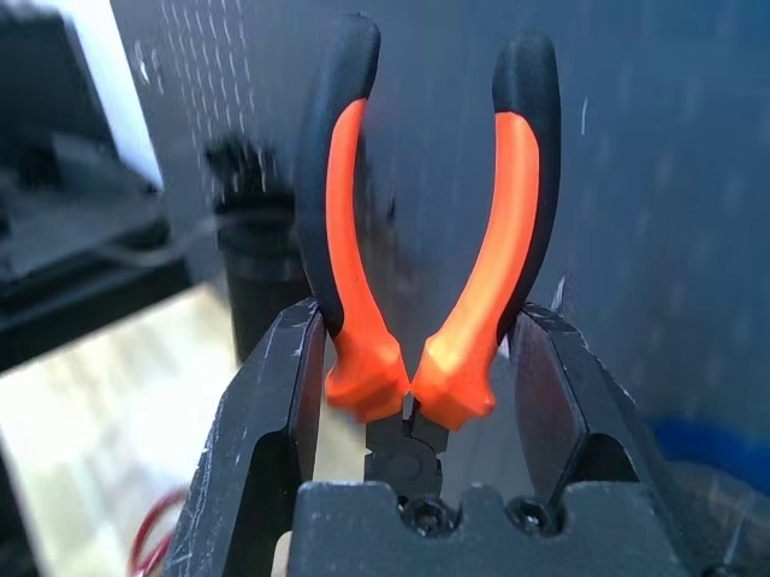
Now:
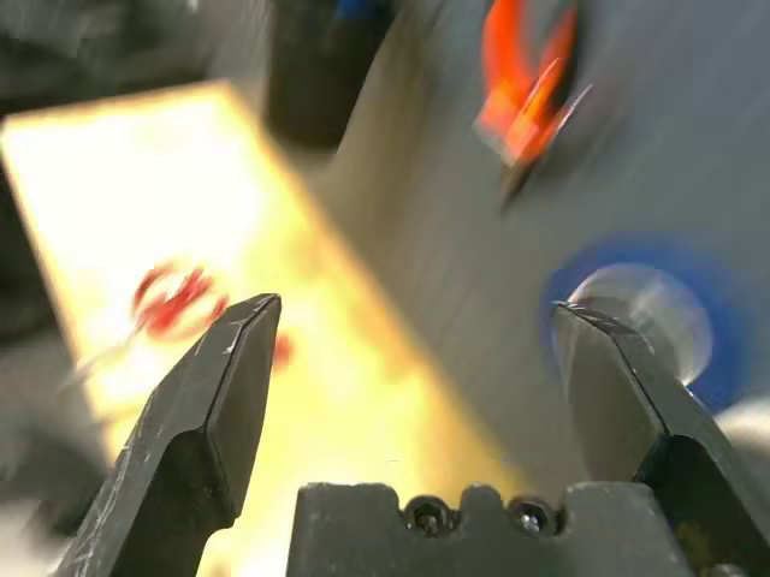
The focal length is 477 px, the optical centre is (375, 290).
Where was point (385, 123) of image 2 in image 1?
hidden
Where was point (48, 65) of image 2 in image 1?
[38, 319]
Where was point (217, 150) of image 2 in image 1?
[206, 372]
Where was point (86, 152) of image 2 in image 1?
[71, 409]
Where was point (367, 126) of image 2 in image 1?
hidden
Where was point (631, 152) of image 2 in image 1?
[643, 340]
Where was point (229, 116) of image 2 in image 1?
[214, 331]
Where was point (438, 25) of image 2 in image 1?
[395, 235]
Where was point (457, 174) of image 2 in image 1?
hidden
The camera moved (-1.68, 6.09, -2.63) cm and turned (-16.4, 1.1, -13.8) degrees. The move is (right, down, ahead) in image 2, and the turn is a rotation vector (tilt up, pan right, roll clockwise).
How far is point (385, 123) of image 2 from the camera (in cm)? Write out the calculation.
Same point in image 1: hidden, so can't triangulate
Estimated depth: about 41.5 cm
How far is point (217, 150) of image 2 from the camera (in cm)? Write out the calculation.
Same point in image 1: (206, 372)
Lens distortion: small
With the camera's turn undone = (206, 372) rotated by (16.4, -1.1, 13.8) degrees = (197, 191)
Shift in y = 191 - 150 = 41 px
Pixels from centre = 191 - 290 = -99 px
Depth = (focal length * move down - pixels from centre * move ahead) / shift = (477 * 6.09 - (-99) * (-2.63)) / 41 = (2904.93 - 260.37) / 41 = 2644.56 / 41 = 64.5 cm
